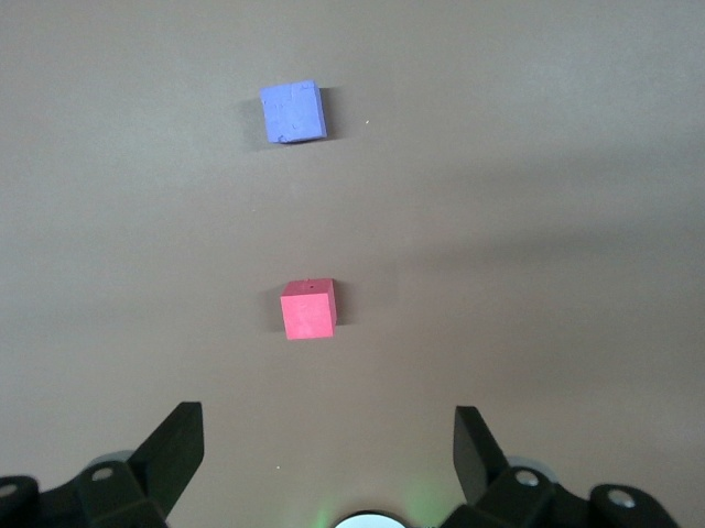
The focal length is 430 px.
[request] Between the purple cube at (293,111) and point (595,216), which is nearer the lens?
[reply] purple cube at (293,111)
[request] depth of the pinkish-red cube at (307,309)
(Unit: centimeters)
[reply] 53.4
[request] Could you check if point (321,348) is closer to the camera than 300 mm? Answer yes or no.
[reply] no
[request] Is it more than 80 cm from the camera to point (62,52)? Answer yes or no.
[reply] no
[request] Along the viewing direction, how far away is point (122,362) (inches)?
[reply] 24.6
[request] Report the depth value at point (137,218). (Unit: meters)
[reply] 0.566
